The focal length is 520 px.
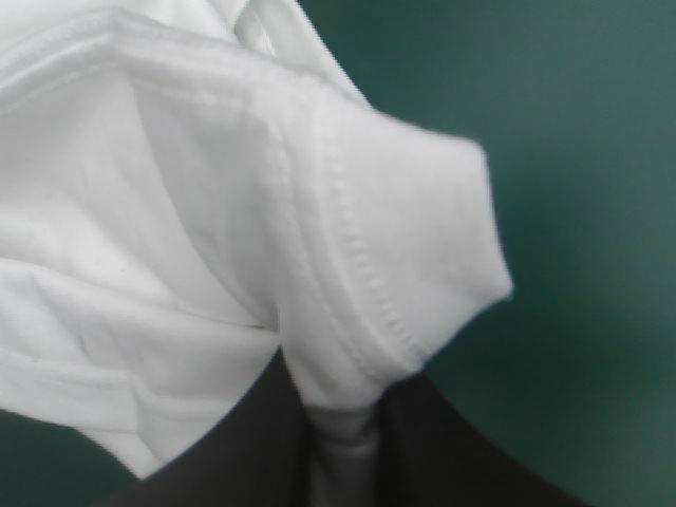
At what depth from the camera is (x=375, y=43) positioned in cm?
15.0

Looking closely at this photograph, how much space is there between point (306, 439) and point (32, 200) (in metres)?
0.11

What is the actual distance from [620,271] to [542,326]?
24mm

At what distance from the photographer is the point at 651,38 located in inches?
5.02

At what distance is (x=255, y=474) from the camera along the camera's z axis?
0.07 m

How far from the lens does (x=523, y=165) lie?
0.458 ft

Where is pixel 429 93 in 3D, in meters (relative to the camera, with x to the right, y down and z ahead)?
(0.026, -0.038, 0.146)

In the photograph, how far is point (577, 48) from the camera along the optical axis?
13.3 cm

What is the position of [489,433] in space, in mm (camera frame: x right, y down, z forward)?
(43, 58, 148)

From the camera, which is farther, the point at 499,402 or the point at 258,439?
the point at 499,402

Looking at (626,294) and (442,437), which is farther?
(626,294)

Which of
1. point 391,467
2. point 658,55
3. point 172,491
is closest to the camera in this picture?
point 172,491

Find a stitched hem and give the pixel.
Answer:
(353, 252)

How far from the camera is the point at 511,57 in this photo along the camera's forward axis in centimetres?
13.8

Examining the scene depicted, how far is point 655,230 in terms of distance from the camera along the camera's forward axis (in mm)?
131

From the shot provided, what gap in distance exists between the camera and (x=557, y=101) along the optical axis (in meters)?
0.14

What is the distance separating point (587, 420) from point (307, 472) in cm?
8.3

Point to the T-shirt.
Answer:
(212, 211)

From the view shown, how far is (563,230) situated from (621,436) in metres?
0.06
